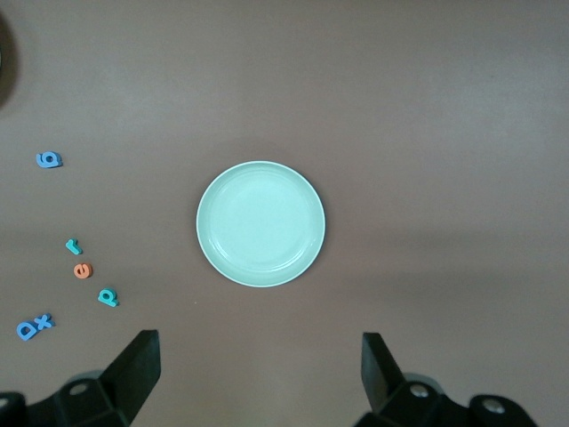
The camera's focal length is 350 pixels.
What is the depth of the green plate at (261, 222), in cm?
54.5
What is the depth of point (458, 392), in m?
0.600
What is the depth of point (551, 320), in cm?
57.6
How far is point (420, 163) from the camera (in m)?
0.536
